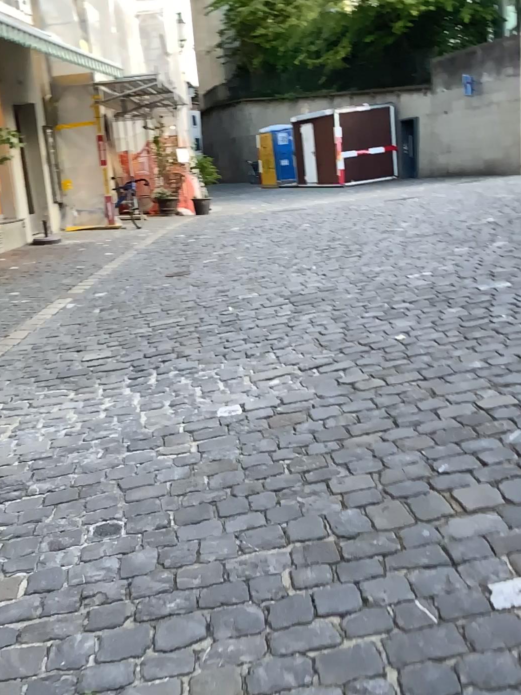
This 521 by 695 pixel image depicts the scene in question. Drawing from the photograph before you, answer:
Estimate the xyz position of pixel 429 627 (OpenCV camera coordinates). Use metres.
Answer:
(0.43, 0.71, 2.00)

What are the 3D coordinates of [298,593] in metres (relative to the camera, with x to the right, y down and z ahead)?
(0.11, 0.70, 2.24)

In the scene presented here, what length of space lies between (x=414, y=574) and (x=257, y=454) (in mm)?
1095

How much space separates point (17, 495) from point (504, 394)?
2090mm

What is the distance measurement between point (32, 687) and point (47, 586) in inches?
19.2

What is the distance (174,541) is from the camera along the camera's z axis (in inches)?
103

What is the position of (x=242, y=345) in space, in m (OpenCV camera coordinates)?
(-0.11, -0.01, 4.95)

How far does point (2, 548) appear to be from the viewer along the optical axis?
274 cm

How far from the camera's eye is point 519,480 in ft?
8.78

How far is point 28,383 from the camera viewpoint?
480 centimetres

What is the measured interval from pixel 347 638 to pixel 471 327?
9.30 ft

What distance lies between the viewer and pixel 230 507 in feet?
9.19

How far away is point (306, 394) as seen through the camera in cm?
386

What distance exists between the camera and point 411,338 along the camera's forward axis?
4.52m

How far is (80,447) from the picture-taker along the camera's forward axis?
11.8 ft

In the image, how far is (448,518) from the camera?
251 centimetres
